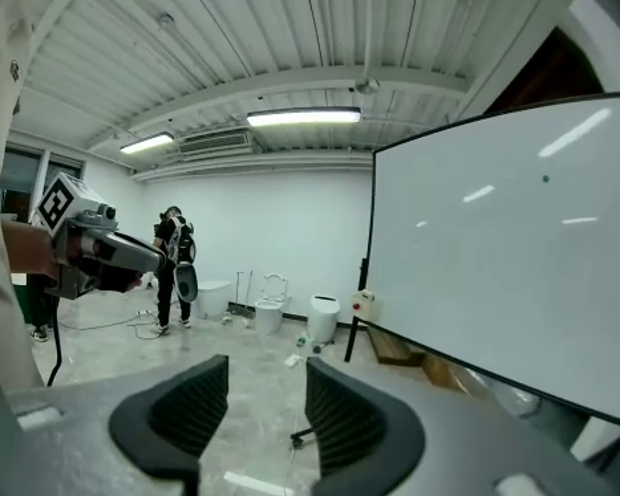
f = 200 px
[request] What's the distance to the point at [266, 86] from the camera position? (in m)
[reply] 1.6
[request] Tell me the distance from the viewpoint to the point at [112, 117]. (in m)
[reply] 1.8
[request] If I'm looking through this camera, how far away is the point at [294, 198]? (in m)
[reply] 3.3
